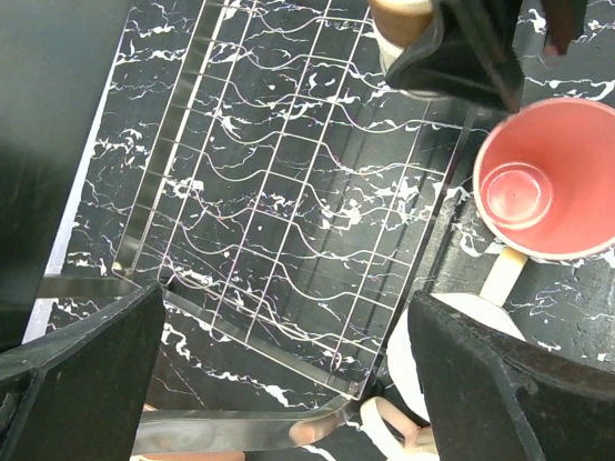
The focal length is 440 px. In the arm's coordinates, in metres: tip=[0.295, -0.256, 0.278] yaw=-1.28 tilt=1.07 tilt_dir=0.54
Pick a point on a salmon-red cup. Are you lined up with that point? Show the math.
Salmon-red cup: at (564, 169)
Going straight down, the gripper lands at: (408, 306)
Gap right in the picture: about 0.119 m
Gap up in the picture: about 0.094 m
Picture right, in the arm's axes = (cos(yaw), sin(yaw)) = (cos(-1.28), sin(-1.28)) = (0.287, -0.958)
Picture up, in the arm's axes = (-sin(yaw), cos(yaw)) = (0.958, 0.287)
Move = gap right * picture right + gap up * picture up = 0.119 * (0.287, -0.958) + 0.094 * (0.958, 0.287) = (0.124, -0.087) m
Target = tip + move = (0.295, -0.256) + (0.124, -0.087) = (0.419, -0.343) m
Length of the move = sqrt(0.124^2 + (-0.087)^2) = 0.151 m
Lined up (within 0.02 m)? 0.151 >= 0.02, so no
